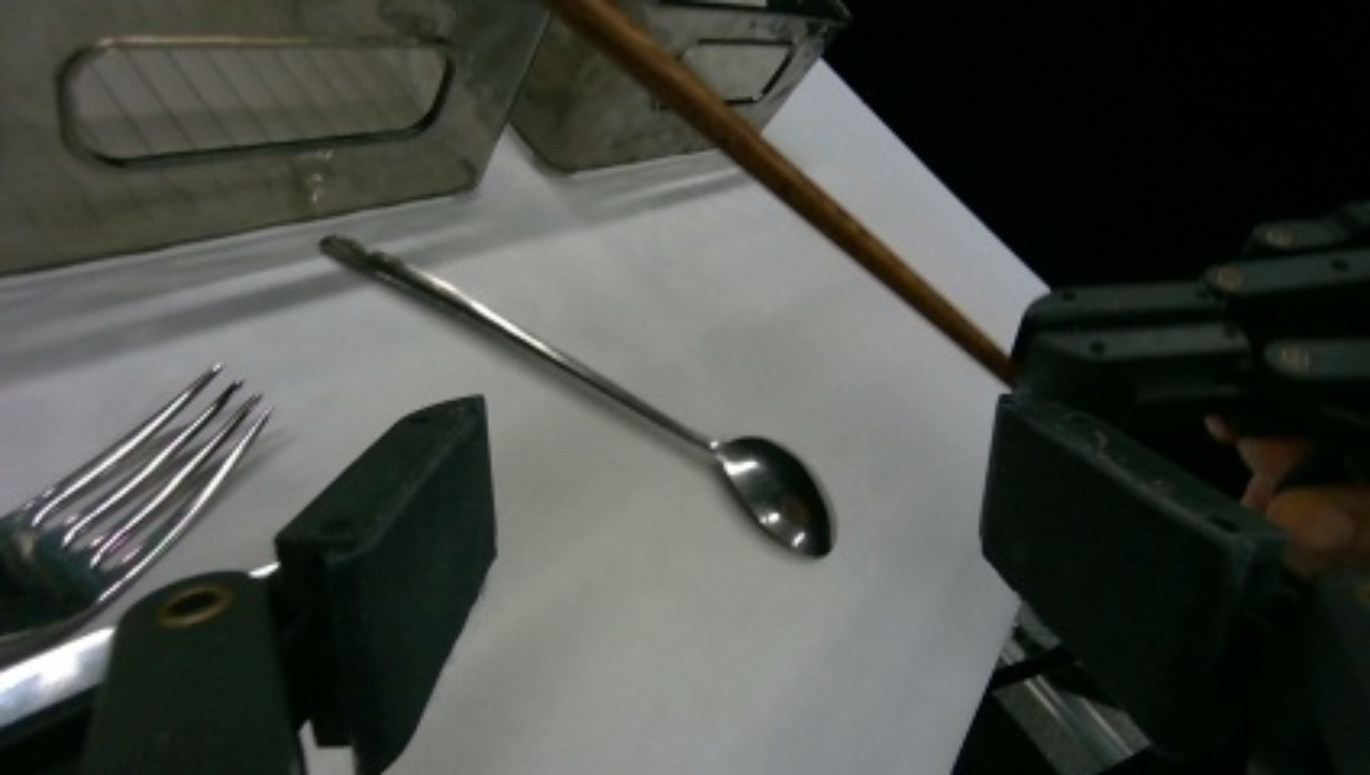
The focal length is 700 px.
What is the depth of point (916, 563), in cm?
25.5
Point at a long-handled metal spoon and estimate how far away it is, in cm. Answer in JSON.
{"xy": [773, 482], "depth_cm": 23.2}
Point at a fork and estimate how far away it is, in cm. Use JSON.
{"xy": [101, 524], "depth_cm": 13.7}
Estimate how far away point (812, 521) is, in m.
0.234
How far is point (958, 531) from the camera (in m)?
0.278
